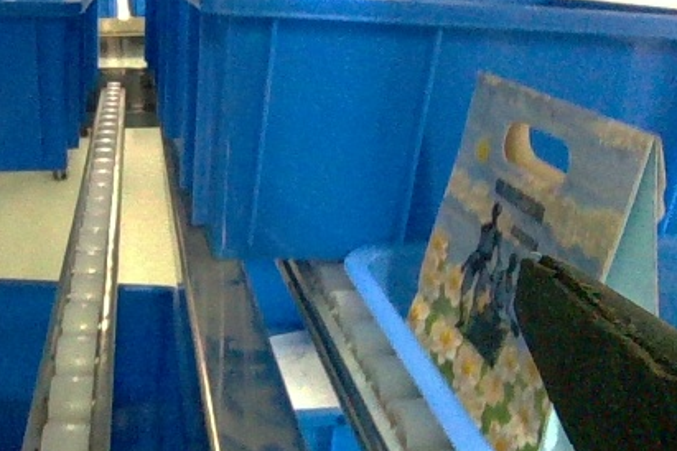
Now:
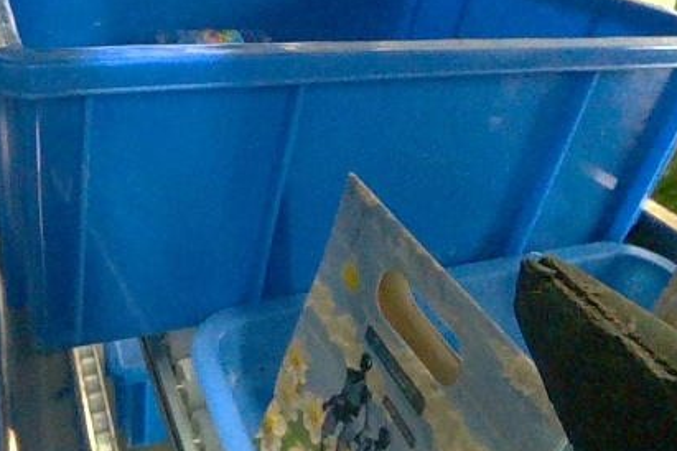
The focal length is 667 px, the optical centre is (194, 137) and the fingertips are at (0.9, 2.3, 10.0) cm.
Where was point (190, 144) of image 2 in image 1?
[349, 72]
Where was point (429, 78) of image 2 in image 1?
[554, 34]
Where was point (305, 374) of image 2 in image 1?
[445, 250]
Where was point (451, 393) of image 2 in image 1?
[563, 187]
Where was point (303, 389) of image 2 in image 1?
[444, 264]
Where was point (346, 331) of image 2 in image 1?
[480, 196]
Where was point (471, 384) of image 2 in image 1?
[578, 167]
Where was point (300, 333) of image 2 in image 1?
[441, 219]
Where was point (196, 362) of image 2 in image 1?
[352, 275]
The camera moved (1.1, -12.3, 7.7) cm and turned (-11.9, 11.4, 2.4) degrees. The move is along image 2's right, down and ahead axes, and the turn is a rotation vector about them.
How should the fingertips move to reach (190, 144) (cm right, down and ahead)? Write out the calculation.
Match in image 1: (349, 72)
Lens distortion: small
Corrected for the turn = (349, 72) rotated by (11.9, -11.4, -2.4) degrees = (211, -74)
Parallax in y = -74 − 144 = -218 px
Pixels from centre = -74 − 137 = -211 px
Depth = (focal length × move down − pixels from centre × move ahead) / parallax = (667 × (-12.3) − (-211) × 7.7) / (-218) = (-8204.1 − (-1624.7)) / (-218) = -6579.4 / (-218) = 30.2 cm
Right of the camera = (x − centre x) × depth / focal length = (190 − 194) × 30.2 / 667 = -0.2 cm
Down from the camera = (y − centre y) × depth / focal length = (144 − 137) × 30.2 / 667 = 0.3 cm
Offset = (right, down, depth) − fingertips = (-0.2, 0.3, 30.2) − (0.9, 2.3, 10.0) = (-1.1, -2.0, 20.2) cm
Between the fingers? no
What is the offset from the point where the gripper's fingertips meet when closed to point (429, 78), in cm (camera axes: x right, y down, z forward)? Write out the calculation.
Match in image 1: (554, 34)
Lens distortion: small
Corrected for the turn = (554, 34) rotated by (11.9, -11.4, -2.4) degrees = (404, -112)
Parallax in y = -112 − 78 = -190 px
Pixels from centre = -112 − 137 = -249 px
Depth = (focal length × move down − pixels from centre × move ahead) / parallax = (667 × (-12.3) − (-249) × 7.7) / (-190) = (-8204.1 − (-1917.3)) / (-190) = -6286.8 / (-190) = 33.1 cm
Right of the camera = (x − centre x) × depth / focal length = (429 − 194) × 33.1 / 667 = 11.7 cm
Down from the camera = (y − centre y) × depth / focal length = (78 − 137) × 33.1 / 667 = -2.9 cm
Offset = (right, down, depth) − fingertips = (11.7, -2.9, 33.1) − (0.9, 2.3, 10.0) = (10.8, -5.2, 23.1) cm
Between the fingers? no
